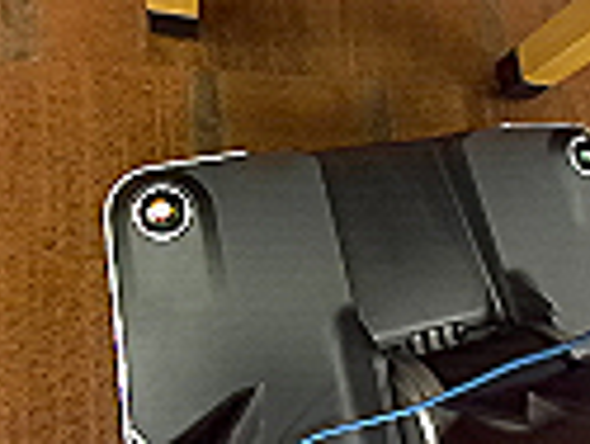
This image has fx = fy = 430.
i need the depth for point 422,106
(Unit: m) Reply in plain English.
The camera is separated from point 422,106 by 0.853 m.
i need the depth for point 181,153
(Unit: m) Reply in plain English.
The camera is separated from point 181,153 by 0.735 m.
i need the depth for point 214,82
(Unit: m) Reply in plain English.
The camera is separated from point 214,82 by 0.768 m.
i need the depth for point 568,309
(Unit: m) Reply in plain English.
The camera is separated from point 568,309 by 0.486 m.
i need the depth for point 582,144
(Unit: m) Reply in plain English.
The camera is separated from point 582,144 by 0.541 m.
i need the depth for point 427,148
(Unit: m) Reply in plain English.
The camera is separated from point 427,148 by 0.560 m.
